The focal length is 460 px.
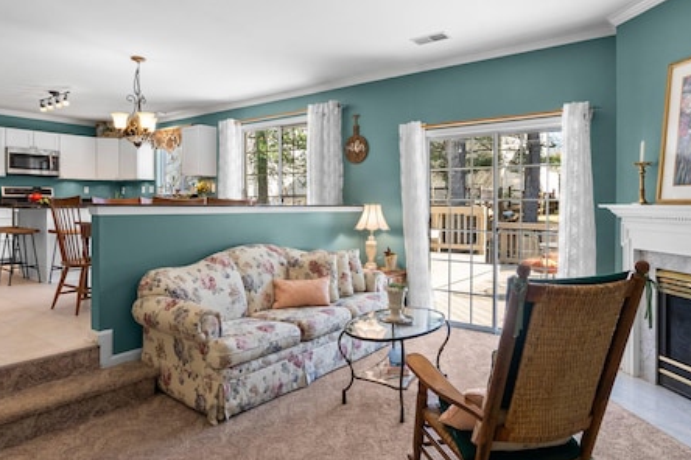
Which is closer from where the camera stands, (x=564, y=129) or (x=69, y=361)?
(x=69, y=361)

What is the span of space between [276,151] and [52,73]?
288 centimetres

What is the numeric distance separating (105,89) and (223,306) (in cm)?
411

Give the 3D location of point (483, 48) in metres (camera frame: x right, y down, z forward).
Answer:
(1.36, -1.80, 4.47)

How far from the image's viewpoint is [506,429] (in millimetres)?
1765

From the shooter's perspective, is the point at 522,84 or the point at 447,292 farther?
the point at 447,292

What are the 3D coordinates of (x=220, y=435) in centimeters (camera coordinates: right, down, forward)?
(-72, 117, 275)

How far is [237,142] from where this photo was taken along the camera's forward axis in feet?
22.7

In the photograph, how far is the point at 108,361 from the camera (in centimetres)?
326

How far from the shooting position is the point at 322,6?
3498 mm

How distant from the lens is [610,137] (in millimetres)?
3993

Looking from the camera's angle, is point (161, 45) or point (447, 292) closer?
point (161, 45)

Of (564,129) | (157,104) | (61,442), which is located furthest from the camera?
(157,104)

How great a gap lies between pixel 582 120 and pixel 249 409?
11.6 ft

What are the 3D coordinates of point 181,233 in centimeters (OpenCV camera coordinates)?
(-133, 2, 375)

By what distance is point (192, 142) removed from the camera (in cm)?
717

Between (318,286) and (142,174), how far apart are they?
5.67 metres

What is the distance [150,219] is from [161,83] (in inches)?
118

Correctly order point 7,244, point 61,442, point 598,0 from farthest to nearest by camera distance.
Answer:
point 7,244, point 598,0, point 61,442

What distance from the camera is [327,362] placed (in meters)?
3.69

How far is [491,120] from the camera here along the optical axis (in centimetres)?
459

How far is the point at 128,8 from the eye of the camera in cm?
345

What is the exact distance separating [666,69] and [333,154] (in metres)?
3.47
